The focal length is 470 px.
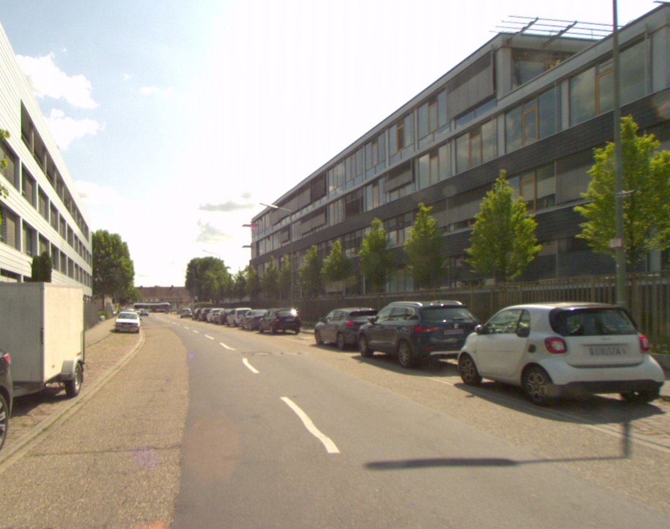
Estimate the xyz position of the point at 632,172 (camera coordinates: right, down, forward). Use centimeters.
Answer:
(669, -206, 1365)

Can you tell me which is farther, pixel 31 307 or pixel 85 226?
pixel 85 226

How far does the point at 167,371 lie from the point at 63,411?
4.48 m

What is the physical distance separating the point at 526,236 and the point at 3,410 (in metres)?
16.9

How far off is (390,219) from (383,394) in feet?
105

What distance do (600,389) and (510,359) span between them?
47.5 inches

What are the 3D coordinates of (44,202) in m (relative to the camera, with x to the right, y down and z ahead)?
(-21.02, -4.69, 30.95)

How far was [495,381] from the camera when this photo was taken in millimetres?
8822

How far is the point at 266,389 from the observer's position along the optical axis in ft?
29.9

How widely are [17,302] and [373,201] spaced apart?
38.4m

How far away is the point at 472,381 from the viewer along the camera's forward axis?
31.2 ft

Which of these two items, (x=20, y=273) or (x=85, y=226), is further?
(x=85, y=226)

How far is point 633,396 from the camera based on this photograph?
302 inches

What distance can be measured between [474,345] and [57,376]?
24.7 feet

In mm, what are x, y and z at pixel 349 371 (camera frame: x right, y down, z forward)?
(258, 2657, 11948)

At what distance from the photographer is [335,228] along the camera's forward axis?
4969 cm

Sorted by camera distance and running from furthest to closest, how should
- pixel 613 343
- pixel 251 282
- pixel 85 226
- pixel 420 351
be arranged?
pixel 85 226 → pixel 251 282 → pixel 420 351 → pixel 613 343

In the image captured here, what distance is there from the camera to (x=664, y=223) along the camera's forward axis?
13.3 metres

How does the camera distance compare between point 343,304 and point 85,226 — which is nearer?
point 343,304

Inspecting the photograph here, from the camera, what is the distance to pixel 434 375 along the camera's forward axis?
11647 millimetres

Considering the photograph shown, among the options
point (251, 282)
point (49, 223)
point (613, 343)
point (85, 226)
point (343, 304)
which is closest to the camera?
point (613, 343)

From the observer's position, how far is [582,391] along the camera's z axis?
7574mm

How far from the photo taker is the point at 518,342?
834 centimetres
